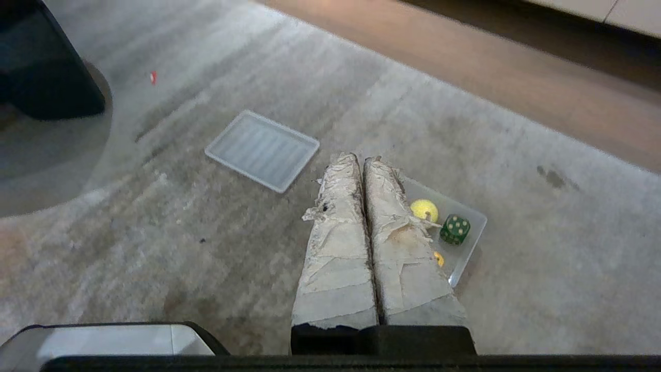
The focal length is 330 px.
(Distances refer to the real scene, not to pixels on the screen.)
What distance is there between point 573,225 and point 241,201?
767 millimetres

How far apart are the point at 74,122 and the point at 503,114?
126.0cm

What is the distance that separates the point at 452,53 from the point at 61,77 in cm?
113.4

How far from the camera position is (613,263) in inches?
26.97

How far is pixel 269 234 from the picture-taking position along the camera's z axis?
0.762 metres

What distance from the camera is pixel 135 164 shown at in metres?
0.897

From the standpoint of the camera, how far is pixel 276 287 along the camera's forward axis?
697 mm

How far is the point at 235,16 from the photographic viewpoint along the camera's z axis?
1256 millimetres

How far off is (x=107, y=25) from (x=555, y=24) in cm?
164.4

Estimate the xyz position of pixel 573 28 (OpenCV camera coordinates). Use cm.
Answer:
(82.0, -53.5, 109.8)

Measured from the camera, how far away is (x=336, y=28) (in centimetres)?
117.8

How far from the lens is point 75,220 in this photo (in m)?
0.818

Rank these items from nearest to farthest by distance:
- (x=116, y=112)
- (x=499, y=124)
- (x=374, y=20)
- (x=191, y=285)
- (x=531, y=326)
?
(x=531, y=326), (x=191, y=285), (x=499, y=124), (x=116, y=112), (x=374, y=20)

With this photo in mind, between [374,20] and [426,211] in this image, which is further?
[374,20]

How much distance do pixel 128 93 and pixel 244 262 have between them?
0.731m

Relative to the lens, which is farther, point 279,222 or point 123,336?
point 279,222

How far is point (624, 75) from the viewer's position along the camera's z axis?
3.184ft

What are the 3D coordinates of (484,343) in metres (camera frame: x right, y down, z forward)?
(0.289, 0.291, 0.615)

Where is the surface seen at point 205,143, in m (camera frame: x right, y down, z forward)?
(-0.345, -0.124, 0.921)

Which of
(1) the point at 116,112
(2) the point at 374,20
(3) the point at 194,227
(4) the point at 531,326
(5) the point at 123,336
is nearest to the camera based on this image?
(5) the point at 123,336

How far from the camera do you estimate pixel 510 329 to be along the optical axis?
2.057 feet

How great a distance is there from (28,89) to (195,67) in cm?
44.4

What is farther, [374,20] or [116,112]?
[374,20]
